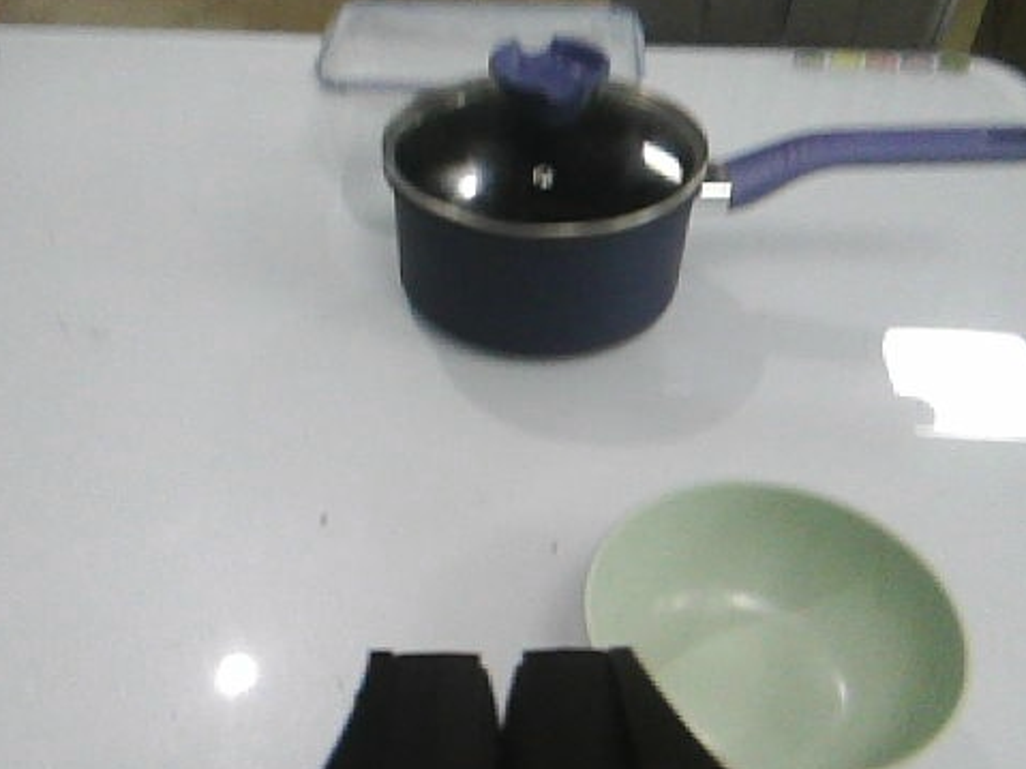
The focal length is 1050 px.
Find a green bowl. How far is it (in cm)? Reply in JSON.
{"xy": [791, 628], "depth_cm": 43.6}
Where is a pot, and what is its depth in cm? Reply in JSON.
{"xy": [547, 181], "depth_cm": 52.1}
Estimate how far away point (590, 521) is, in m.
0.49
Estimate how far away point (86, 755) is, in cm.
40.2
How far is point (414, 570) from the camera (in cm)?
46.5
